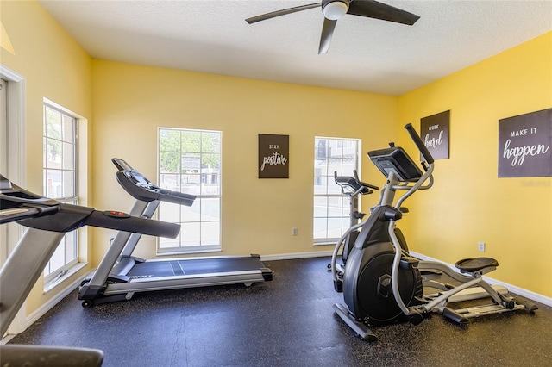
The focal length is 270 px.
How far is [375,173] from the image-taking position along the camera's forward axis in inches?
191

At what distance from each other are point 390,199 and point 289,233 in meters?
2.21

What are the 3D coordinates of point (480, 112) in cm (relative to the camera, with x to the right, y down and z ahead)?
(272, -95, 353)

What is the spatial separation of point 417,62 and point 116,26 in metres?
3.67

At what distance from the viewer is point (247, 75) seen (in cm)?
405

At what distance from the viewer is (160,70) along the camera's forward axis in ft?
12.5

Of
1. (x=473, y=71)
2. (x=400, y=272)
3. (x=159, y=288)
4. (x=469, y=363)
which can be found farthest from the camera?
(x=473, y=71)

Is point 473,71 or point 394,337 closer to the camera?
point 394,337

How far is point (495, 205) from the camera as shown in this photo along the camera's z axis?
335 cm

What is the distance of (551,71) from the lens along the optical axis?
9.25ft

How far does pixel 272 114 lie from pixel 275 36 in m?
1.45

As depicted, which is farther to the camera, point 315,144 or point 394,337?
point 315,144

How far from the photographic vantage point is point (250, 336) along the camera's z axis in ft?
7.36

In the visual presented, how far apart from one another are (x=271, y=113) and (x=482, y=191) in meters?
3.17

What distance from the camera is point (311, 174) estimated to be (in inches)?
179

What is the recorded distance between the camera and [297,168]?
4465mm

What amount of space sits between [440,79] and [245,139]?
124 inches

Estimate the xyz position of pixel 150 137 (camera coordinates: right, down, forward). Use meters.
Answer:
(-1.79, -0.66, 3.79)

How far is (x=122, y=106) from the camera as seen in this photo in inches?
145

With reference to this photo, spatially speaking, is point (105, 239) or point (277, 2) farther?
point (105, 239)

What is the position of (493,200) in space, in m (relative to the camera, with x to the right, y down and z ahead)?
(2.76, 0.21, 3.37)

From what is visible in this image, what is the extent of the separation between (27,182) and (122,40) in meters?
1.86

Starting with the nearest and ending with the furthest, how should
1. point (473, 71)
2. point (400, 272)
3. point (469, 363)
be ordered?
1. point (469, 363)
2. point (400, 272)
3. point (473, 71)
